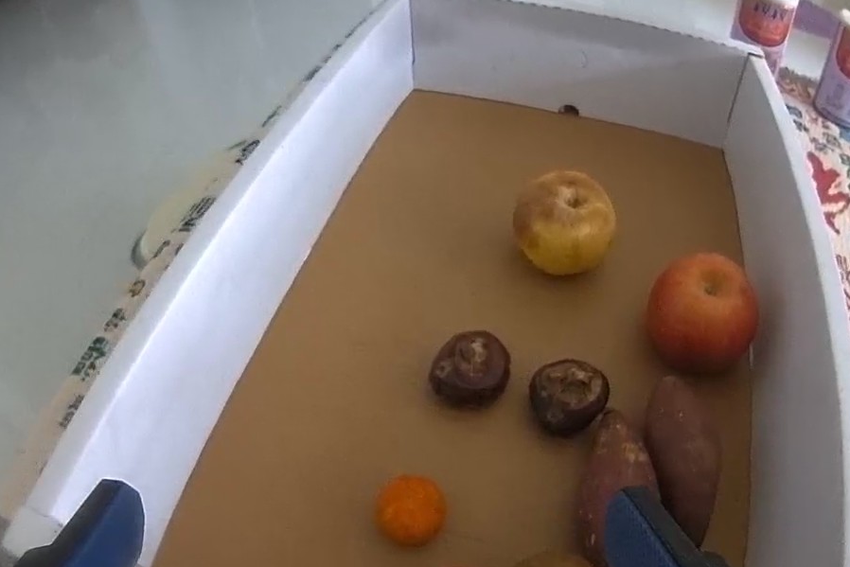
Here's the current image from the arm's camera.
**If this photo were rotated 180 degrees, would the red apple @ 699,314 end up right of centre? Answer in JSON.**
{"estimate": "no"}

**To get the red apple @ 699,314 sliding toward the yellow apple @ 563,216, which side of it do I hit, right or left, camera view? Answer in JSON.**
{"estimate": "right"}

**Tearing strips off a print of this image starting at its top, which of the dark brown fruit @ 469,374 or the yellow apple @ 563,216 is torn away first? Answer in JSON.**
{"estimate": "the yellow apple"}

